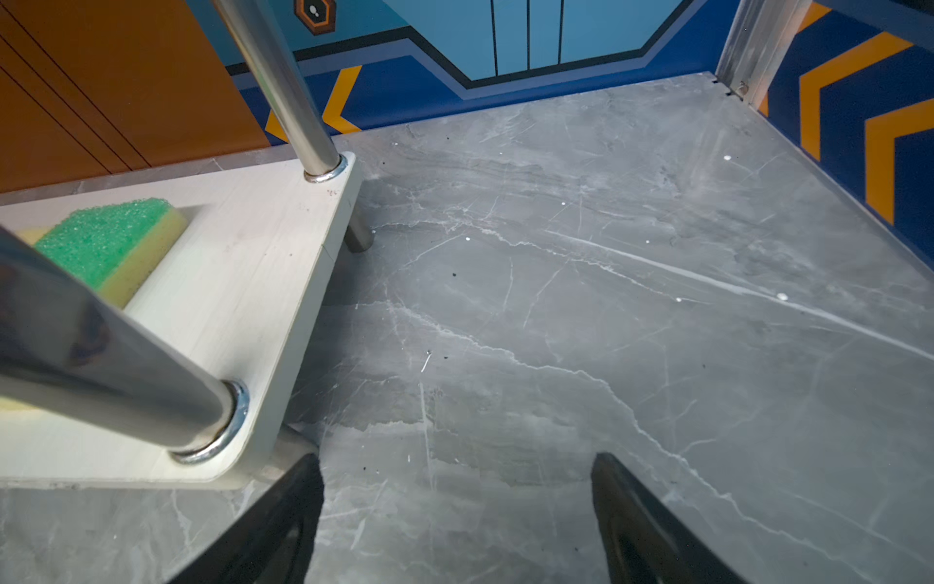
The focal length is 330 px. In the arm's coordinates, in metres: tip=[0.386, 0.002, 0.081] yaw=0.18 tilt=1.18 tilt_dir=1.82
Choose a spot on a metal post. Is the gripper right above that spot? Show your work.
Metal post: at (82, 363)
Going straight down, the gripper lands at: (479, 510)
Gap right in the image ≈ -0.086 m
Gap up in the image ≈ 0.017 m
Image right, in the arm's axes = (cos(yaw), sin(yaw)) = (cos(0.18), sin(0.18)) = (0.984, 0.179)
Image up, in the arm's axes = (-sin(yaw), cos(yaw)) = (-0.179, 0.984)
Move = gap right · image right + gap up · image up = -0.086 · (0.984, 0.179) + 0.017 · (-0.179, 0.984) = (-0.088, 0.001) m
Goal = tip + move = (0.386, 0.002) + (-0.088, 0.001) = (0.298, 0.003) m
Distance to move = √((-0.088)² + 0.001²) = 0.088 m
Lined up (within 0.02 m)? 0.088 ≥ 0.02, so no
